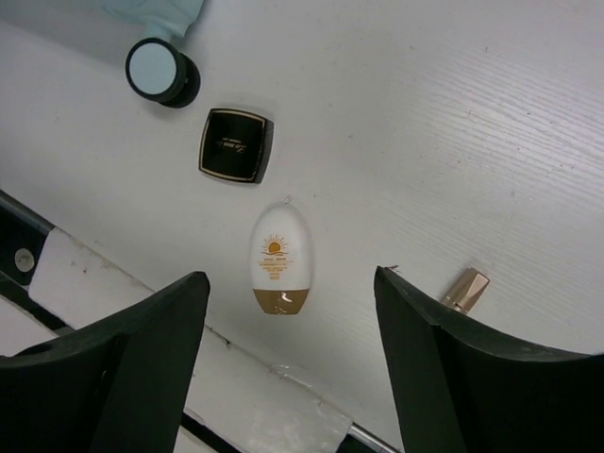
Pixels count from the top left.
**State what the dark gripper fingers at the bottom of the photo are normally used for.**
grasping and picking up objects

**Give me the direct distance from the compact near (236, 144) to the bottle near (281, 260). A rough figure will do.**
0.12 meters

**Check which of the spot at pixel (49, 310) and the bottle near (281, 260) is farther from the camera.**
the spot at pixel (49, 310)

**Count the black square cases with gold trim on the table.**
There is one black square case with gold trim.

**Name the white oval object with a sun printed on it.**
sunscreen bottle

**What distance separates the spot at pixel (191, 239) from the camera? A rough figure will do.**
0.39 meters

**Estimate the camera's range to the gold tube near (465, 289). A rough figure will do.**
0.31 meters

